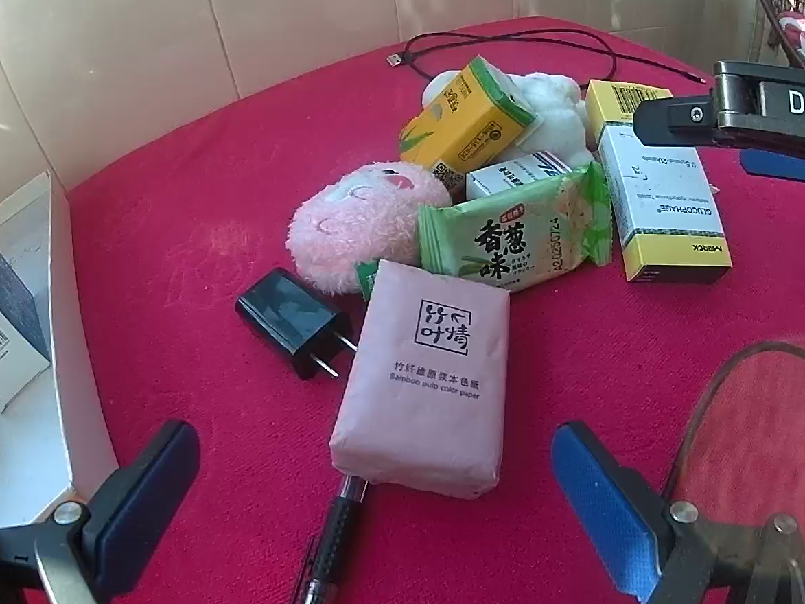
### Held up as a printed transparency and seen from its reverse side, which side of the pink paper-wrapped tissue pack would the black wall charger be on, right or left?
right

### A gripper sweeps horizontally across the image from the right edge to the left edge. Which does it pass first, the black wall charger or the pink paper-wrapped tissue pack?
the pink paper-wrapped tissue pack

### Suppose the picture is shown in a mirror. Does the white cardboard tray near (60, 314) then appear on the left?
no

